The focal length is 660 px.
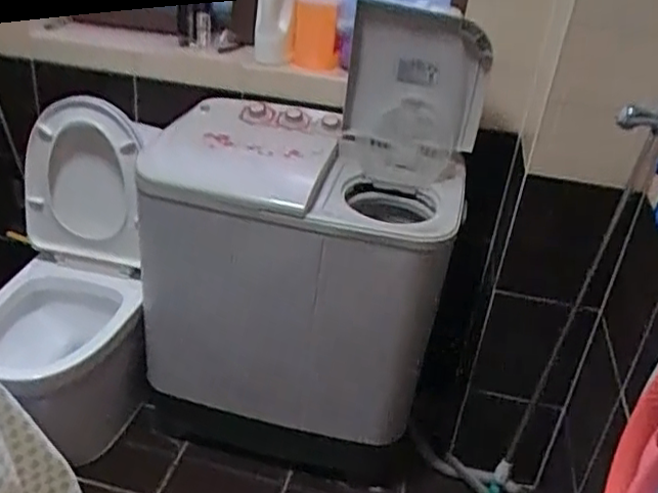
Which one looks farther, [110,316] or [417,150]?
[110,316]

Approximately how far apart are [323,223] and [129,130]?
2.012ft

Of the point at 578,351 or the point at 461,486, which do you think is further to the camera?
the point at 461,486

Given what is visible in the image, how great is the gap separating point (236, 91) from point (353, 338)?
74.4 cm

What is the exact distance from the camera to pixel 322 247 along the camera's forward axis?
1.52 m

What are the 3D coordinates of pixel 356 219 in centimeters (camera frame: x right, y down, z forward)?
(6.2, -6.0, 148.1)

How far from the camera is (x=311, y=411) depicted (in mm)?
1848

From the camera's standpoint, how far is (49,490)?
249 mm

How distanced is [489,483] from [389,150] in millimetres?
971

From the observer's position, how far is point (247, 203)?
149.5cm

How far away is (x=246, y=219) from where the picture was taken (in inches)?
58.85

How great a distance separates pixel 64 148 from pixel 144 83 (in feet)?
0.94

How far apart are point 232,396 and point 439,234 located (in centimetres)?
75.5

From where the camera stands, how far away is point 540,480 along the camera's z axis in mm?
1810

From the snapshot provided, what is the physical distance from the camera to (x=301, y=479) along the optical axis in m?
1.89

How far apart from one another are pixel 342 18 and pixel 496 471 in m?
1.34

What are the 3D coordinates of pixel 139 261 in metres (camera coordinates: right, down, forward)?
(-0.511, 0.040, 1.773)

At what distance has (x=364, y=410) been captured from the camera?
6.067ft

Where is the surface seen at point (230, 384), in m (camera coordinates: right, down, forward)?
(-0.272, 0.381, 1.815)

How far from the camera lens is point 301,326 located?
1.75 metres

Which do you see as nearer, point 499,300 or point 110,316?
point 499,300
